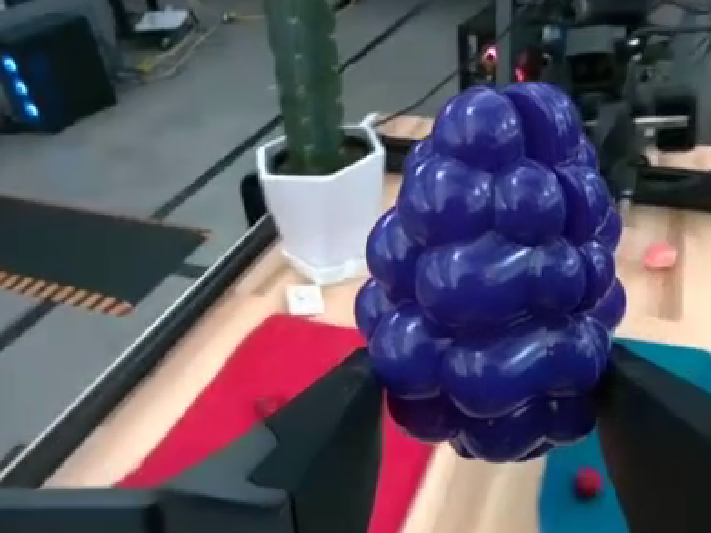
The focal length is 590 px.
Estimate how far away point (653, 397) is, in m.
0.082
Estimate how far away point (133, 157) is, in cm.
276.7
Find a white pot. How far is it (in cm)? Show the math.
Pixel: (326, 208)
Edges: (273, 218), (382, 191)
Size in the image = sqrt((382 - 273)^2 + (218 - 191)^2) = 112 px
Physical size ≈ 12.4 cm
Distance = focal length * physical size / size in the image = 590 * 12.4 / 112 = 65.3 cm
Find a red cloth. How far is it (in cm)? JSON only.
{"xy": [293, 348], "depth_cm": 60.1}
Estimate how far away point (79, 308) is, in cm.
192.3
